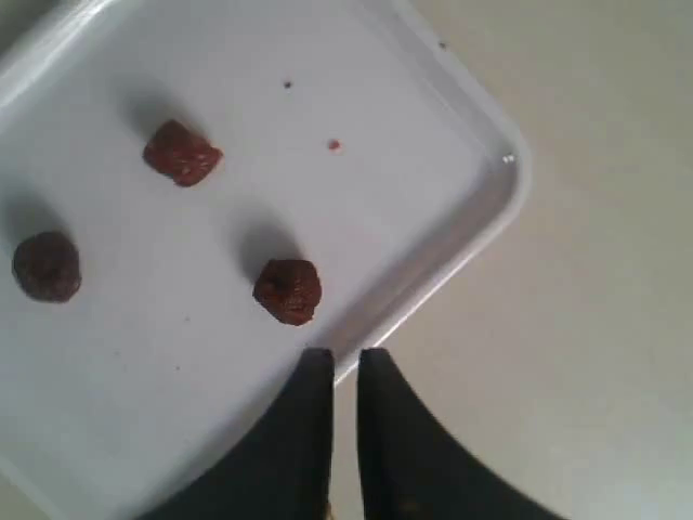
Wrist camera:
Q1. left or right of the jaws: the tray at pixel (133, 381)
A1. Left.

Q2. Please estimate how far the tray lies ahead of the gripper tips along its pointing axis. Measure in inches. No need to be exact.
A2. 4 inches.

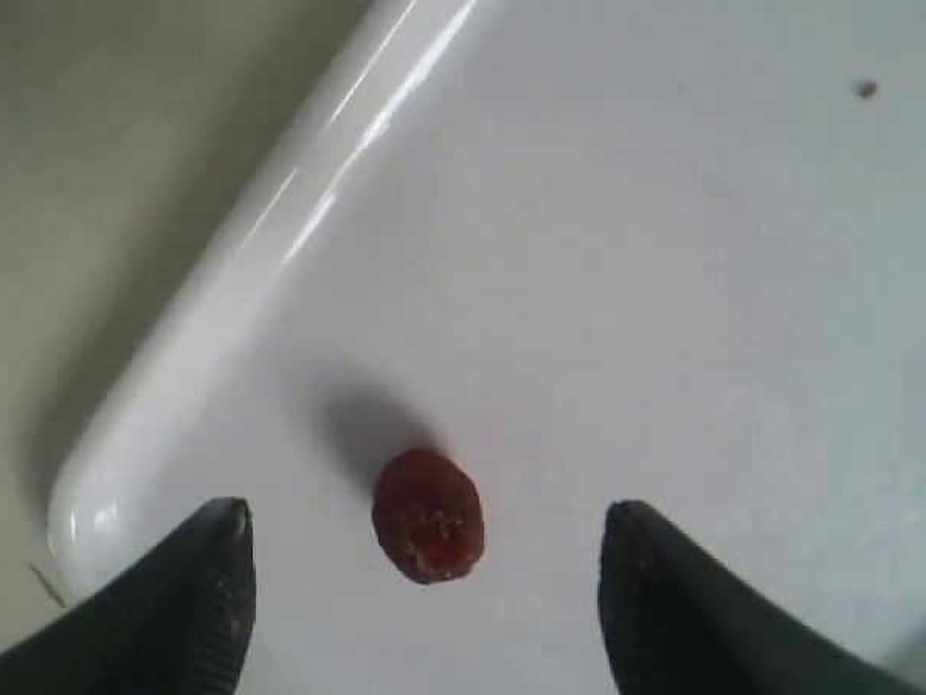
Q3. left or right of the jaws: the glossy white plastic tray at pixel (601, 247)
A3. Right.

